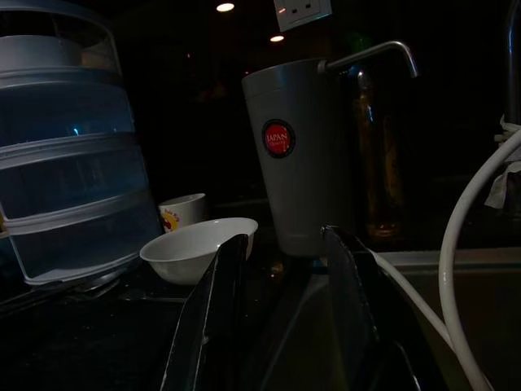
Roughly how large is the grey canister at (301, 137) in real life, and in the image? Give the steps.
Physical size ≈ 20.8 cm
Edge pixels: (284, 63), (321, 226)
Size in the image = √((321 − 284)² + (226 − 63)²) = 167 px
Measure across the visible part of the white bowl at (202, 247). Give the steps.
Physical size ≈ 14.8 cm
Edge pixels: (155, 271), (255, 221)
Size in the image = √((255 − 155)² + (271 − 221)²) = 112 px
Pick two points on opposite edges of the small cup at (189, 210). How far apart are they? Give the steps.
Physical size ≈ 7.9 cm
Edge pixels: (162, 217), (205, 206)
Size in the image = √((205 − 162)² + (217 − 206)²) = 44 px
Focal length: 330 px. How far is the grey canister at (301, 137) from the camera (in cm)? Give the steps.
Distance = focal length × physical size ÷ size in the image = 330 × 20.8 ÷ 167 = 41.1 cm
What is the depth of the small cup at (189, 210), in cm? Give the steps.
Distance = focal length × physical size ÷ size in the image = 330 × 7.9 ÷ 44 = 59.2 cm
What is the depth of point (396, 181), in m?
0.444
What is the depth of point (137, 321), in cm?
35.1
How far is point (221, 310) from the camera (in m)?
0.069
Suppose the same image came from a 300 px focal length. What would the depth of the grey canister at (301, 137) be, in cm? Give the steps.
Distance = focal length × physical size ÷ size in the image = 300 × 20.8 ÷ 167 = 37.4 cm
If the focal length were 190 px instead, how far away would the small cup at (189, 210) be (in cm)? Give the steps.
Distance = focal length × physical size ÷ size in the image = 190 × 7.9 ÷ 44 = 34.1 cm
